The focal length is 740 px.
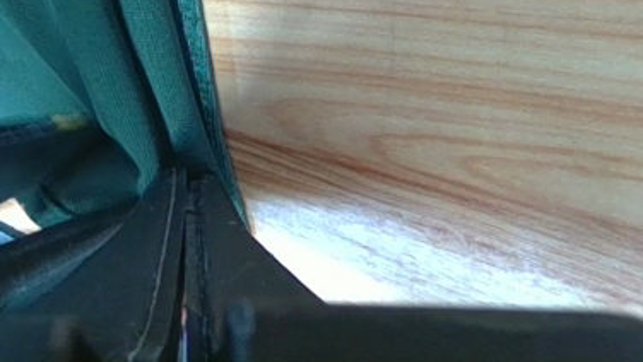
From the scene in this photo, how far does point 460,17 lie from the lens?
98 mm

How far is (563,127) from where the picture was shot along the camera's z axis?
0.10 m

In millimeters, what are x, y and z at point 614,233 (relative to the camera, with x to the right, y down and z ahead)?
(37, 6, 106)

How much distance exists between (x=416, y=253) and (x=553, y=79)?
4.4 centimetres

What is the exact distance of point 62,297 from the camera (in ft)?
0.27

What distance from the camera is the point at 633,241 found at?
105 millimetres

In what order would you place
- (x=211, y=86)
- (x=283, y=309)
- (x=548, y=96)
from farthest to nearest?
(x=211, y=86)
(x=548, y=96)
(x=283, y=309)

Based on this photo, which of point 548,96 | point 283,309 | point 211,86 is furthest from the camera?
point 211,86

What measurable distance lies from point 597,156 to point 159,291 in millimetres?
57

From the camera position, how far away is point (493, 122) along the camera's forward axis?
0.10 m

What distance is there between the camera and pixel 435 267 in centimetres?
13.0

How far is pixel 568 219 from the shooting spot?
0.357ft

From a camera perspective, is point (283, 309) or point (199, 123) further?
point (199, 123)

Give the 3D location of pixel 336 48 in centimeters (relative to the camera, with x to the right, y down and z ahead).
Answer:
(0.2, -2.0, 11.2)

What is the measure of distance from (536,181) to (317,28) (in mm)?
37

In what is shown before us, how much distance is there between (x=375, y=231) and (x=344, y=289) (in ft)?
0.07

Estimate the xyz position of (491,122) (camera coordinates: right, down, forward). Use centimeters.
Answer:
(2.2, -0.8, 10.6)

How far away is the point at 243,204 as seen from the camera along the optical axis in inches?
5.90

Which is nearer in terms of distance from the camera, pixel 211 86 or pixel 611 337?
pixel 611 337

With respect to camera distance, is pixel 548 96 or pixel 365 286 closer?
pixel 548 96

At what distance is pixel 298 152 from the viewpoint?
13.1 cm

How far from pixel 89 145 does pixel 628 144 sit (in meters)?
0.10
